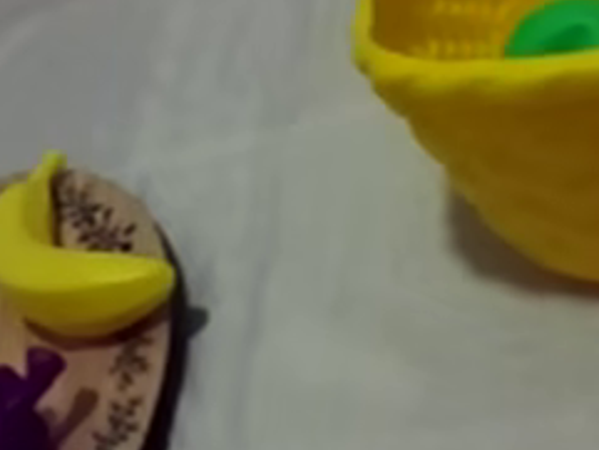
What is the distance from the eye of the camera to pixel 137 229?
42.5 centimetres

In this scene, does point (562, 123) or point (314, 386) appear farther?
point (314, 386)

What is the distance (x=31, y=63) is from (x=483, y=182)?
42.0cm

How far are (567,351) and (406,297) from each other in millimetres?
70

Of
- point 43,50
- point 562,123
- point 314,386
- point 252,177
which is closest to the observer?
point 562,123

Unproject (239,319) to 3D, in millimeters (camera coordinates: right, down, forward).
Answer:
(-24, 37, 384)

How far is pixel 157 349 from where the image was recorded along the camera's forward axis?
14.43 inches

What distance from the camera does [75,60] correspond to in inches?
23.90

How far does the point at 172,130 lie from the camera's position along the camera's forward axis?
50.0 centimetres

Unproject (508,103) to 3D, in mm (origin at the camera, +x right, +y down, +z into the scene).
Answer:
(56, -33, 258)

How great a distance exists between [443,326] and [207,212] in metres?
0.14

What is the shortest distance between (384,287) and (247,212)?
88mm

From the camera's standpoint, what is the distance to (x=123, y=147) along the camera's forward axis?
50.8 cm

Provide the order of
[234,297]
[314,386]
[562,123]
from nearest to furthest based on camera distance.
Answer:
[562,123], [314,386], [234,297]

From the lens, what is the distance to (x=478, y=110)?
0.872ft

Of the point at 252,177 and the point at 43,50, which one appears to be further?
the point at 43,50

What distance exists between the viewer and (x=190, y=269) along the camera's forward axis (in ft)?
1.37

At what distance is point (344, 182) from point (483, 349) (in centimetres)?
11.9

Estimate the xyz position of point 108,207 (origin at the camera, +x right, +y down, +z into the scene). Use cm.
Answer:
(-8.9, -0.9, 44.6)

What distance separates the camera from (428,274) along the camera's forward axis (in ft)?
1.19

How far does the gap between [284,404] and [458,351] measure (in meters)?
0.07

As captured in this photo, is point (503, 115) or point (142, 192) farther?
point (142, 192)

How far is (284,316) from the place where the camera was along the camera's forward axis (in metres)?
0.38
